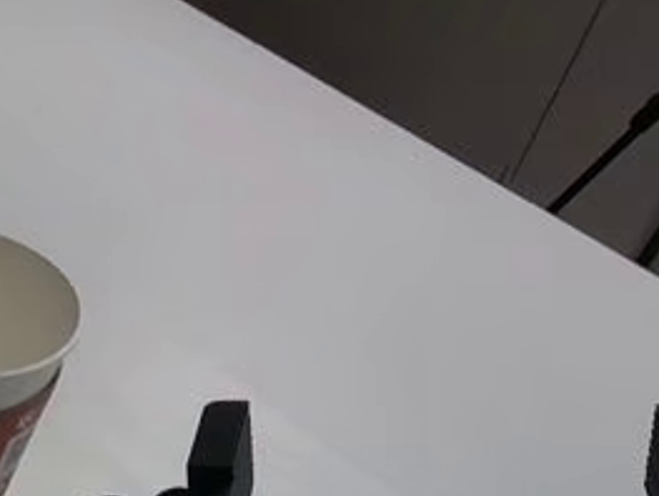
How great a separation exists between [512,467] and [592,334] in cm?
23.0

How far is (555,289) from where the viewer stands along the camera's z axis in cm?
88.6

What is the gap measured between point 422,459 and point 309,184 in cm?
35.9

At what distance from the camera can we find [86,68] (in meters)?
0.97

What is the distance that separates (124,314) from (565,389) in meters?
0.33

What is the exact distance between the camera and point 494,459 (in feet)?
2.10

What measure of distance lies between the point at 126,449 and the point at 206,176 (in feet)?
1.16

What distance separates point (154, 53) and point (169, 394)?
0.58m

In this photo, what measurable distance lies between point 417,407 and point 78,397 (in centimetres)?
22.1

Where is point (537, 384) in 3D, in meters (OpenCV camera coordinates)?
(0.156, 0.101, 0.735)

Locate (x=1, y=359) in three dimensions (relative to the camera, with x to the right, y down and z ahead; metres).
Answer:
(-0.138, 0.046, 0.429)

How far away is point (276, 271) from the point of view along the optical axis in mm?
754

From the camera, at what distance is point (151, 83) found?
991mm

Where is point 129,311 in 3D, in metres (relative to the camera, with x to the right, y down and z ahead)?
(-0.127, 0.040, 0.645)

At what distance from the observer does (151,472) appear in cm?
53.0

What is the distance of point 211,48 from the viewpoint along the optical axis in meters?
1.15

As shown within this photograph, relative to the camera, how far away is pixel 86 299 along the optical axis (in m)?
0.64

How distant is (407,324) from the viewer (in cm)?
74.9
